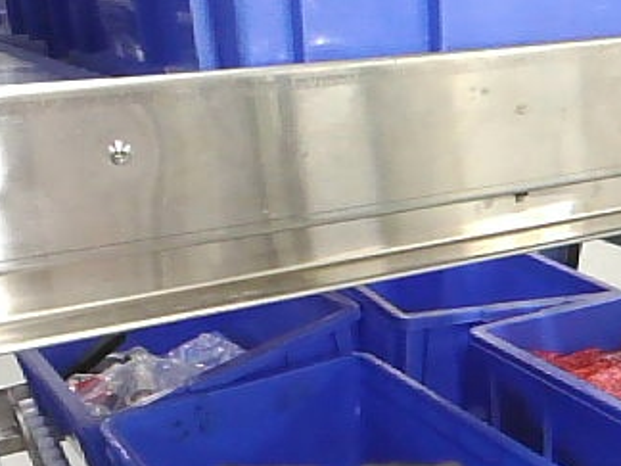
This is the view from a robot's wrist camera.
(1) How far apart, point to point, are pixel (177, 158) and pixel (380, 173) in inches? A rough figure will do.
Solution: 4 inches
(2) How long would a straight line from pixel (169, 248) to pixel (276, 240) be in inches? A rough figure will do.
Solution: 2 inches
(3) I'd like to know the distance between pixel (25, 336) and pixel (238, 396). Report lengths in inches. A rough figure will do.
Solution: 23 inches
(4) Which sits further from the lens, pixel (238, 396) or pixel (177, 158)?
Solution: pixel (238, 396)
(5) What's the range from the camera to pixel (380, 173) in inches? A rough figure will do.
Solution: 18 inches
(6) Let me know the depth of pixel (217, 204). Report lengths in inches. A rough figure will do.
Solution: 16 inches
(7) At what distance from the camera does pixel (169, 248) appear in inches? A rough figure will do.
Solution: 16 inches
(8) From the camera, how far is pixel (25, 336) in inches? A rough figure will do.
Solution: 15 inches
